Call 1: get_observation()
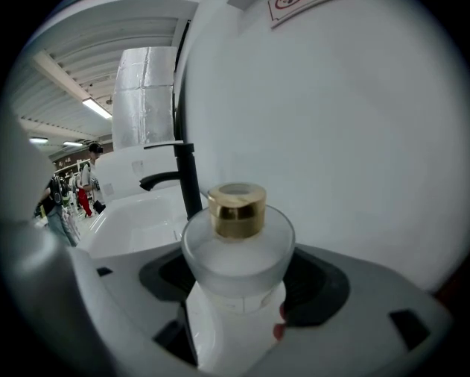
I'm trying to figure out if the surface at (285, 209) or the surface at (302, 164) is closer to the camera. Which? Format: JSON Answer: {"value": "surface at (302, 164)"}
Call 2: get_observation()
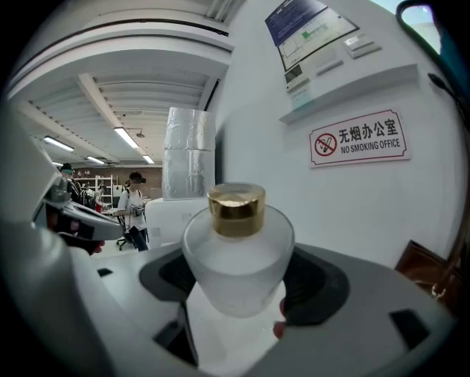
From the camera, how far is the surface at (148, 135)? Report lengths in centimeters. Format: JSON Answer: {"value_cm": 261.9}
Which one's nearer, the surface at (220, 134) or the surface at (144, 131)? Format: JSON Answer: {"value": "surface at (220, 134)"}
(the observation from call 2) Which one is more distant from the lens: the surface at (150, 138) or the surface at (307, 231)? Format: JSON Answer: {"value": "surface at (150, 138)"}
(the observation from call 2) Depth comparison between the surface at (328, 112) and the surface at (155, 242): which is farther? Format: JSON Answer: {"value": "surface at (155, 242)"}
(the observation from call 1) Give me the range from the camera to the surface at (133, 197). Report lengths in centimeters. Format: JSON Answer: {"value_cm": 42.0}
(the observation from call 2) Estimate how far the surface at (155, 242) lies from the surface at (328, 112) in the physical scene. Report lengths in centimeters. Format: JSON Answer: {"value_cm": 98.7}
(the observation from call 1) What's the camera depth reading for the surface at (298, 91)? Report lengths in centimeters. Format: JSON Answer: {"value_cm": 9.5}
